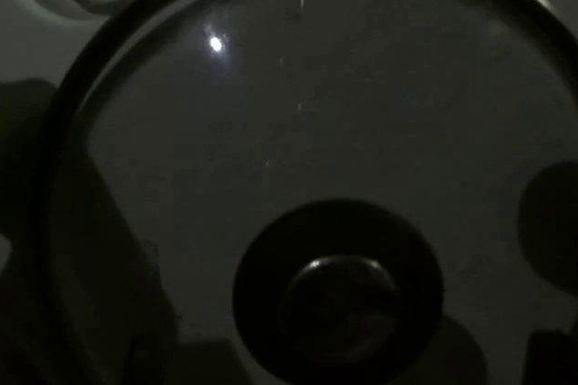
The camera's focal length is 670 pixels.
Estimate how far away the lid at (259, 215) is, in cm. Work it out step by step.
Actual span ~ 15.5 cm
Edges: (46, 215), (519, 215)
Span in pixels = 519 - 46 = 473 px
Distance from the camera = focal length * actual span / span in pixels = 670 * 15.5 / 473 = 22.0 cm
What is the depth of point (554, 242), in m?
0.215
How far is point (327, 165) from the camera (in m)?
0.214
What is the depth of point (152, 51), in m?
0.213
